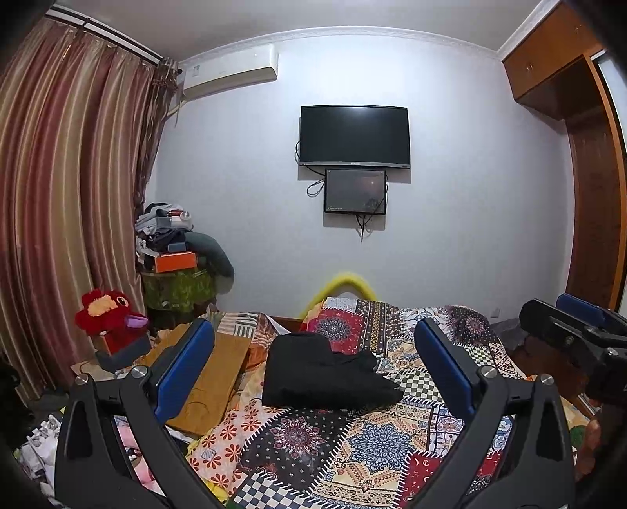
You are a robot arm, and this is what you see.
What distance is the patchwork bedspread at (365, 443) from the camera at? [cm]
34.6
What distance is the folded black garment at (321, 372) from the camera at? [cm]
49.6
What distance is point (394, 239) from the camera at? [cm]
155.0
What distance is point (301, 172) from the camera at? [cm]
157.5
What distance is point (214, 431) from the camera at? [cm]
37.0
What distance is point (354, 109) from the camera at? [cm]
138.9
